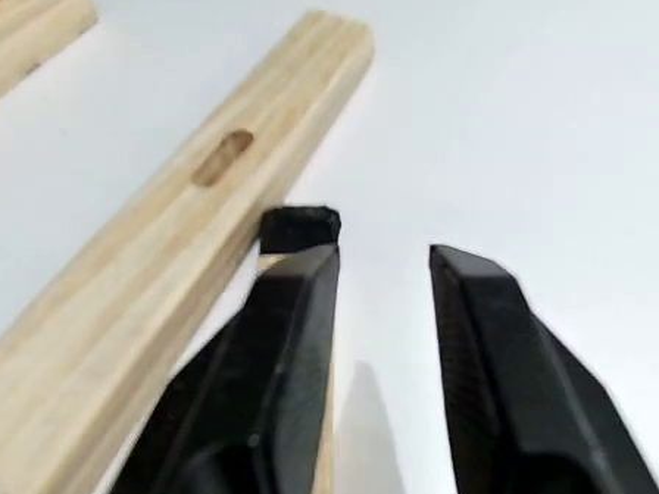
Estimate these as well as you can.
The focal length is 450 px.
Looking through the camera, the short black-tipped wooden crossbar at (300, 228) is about 0.15 m away.
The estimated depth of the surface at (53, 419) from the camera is 0.11 m.
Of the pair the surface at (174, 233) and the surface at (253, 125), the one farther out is the surface at (253, 125).
